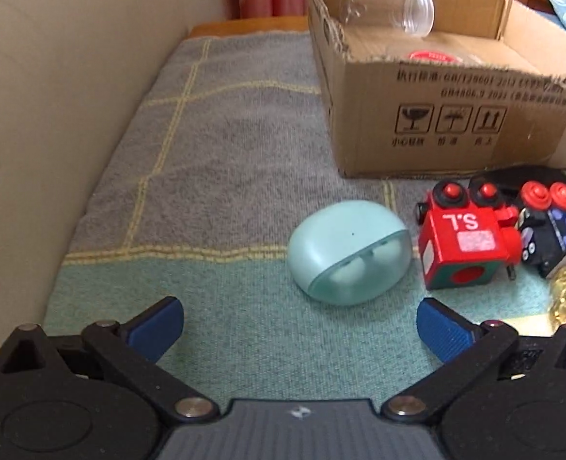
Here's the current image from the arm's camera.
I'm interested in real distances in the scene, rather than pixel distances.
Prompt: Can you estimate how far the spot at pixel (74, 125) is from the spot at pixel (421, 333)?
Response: around 22.9 cm

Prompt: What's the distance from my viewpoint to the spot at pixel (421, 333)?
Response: around 13.2 cm

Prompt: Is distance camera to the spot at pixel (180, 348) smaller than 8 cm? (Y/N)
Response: N

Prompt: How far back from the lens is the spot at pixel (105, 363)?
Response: around 7.8 cm

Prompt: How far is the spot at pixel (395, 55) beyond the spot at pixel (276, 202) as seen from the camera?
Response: around 9.5 cm

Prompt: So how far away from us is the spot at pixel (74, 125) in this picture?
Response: around 20.0 cm

